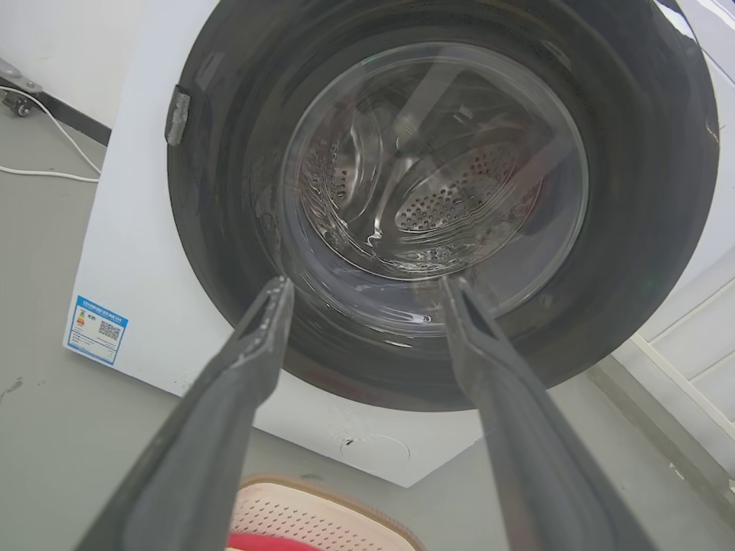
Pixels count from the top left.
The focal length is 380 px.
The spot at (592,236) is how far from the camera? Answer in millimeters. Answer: I'd estimate 365 millimeters.
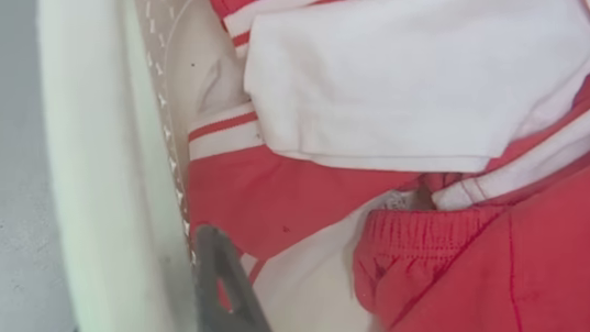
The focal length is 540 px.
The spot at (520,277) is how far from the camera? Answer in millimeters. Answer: I'd estimate 228 millimeters.
